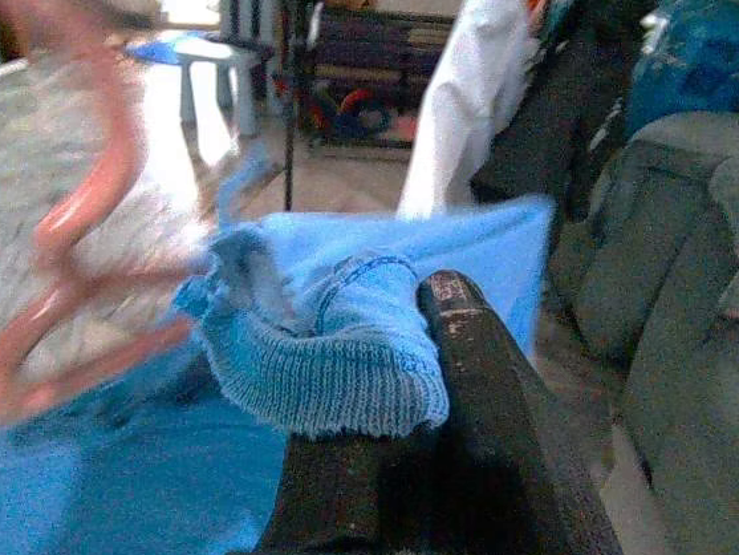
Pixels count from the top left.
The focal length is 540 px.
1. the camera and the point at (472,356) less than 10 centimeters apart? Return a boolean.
true
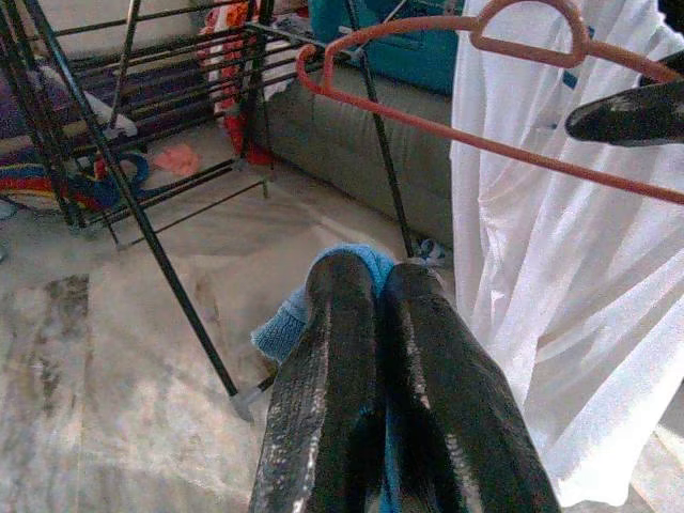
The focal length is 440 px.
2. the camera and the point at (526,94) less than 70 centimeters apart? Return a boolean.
true
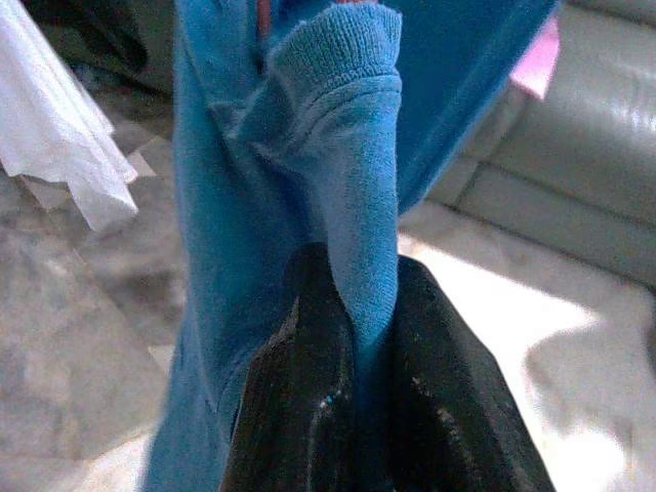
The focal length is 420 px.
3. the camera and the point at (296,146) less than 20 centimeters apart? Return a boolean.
true
